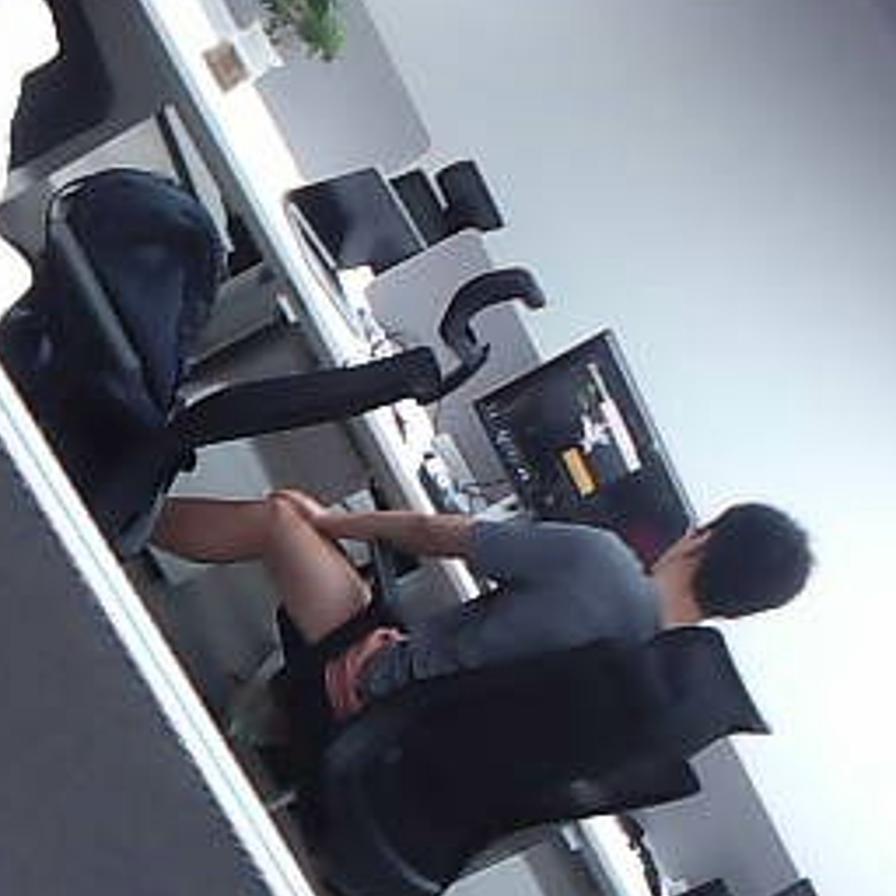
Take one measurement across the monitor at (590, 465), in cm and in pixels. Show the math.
Physical size: about 31.9 cm
Opposite edges: (523, 499), (652, 435)
Size in pixels = sqrt((652 - 523)^2 + (499 - 435)^2) = 144 px
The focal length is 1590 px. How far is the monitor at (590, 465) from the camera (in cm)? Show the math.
Distance = focal length * physical size / size in pixels = 1590 * 31.9 / 144 = 352.2 cm
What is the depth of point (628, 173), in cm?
453.7
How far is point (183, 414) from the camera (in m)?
2.45
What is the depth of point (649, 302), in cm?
447.9
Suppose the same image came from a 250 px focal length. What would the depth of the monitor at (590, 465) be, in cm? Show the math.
Distance = focal length * physical size / size in pixels = 250 * 31.9 / 144 = 55.4 cm
